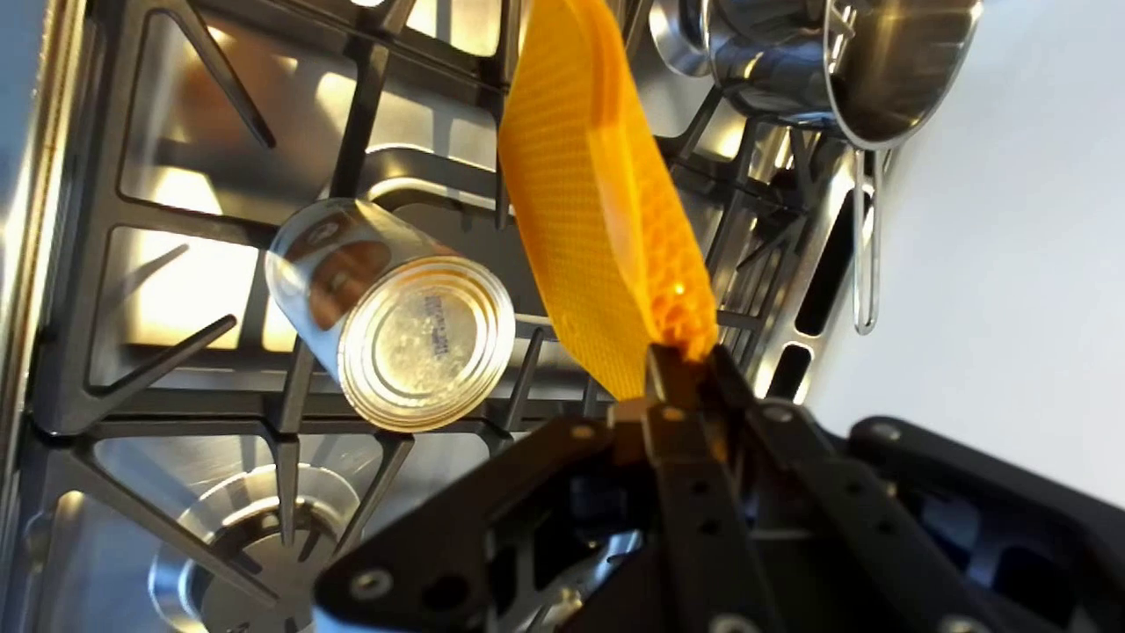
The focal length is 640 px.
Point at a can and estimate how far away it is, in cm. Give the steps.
Position in the image: (396, 309)
Edge pixels: (341, 388), (428, 236)
Size in the image = sqrt((428 - 341)^2 + (388 - 236)^2) = 175 px
True size: about 6.9 cm
Distance from the camera = focal length * true size / size in the image = 640 * 6.9 / 175 = 25.2 cm
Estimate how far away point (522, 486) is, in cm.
10.3
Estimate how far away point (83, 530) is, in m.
0.343
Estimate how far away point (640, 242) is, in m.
0.163
